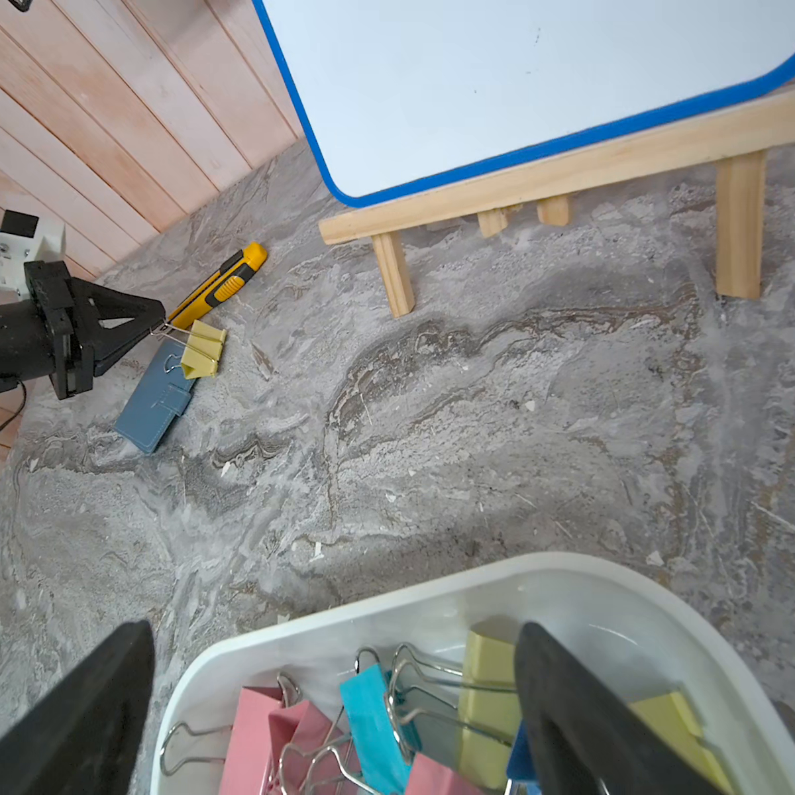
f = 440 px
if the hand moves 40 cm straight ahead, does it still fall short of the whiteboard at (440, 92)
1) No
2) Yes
1
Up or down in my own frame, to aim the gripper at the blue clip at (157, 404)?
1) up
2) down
2
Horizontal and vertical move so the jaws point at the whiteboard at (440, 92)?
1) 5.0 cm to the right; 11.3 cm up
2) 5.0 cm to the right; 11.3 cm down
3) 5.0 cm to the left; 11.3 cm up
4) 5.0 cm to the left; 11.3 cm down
1
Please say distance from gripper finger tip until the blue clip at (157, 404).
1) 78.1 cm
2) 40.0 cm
2
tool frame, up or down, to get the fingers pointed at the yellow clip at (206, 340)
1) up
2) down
2
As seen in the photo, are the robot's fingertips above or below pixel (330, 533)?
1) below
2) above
1
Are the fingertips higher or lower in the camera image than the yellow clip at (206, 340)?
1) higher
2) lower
2
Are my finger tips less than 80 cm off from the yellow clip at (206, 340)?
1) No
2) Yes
2
